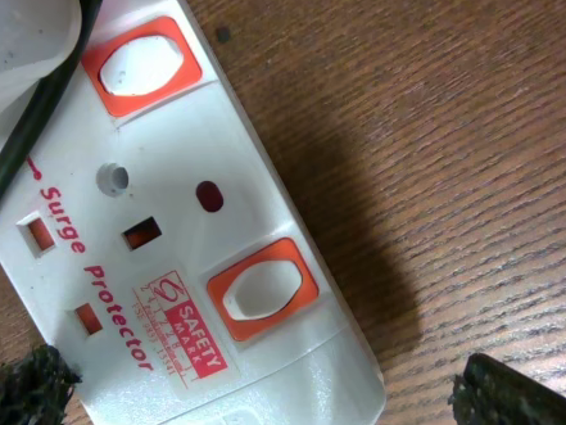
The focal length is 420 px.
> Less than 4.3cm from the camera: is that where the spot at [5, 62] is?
No
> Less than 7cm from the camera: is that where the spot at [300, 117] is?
No
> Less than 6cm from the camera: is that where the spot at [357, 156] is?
No
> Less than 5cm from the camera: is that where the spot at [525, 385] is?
No
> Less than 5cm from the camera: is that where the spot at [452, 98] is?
No
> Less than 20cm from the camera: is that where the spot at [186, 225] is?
Yes
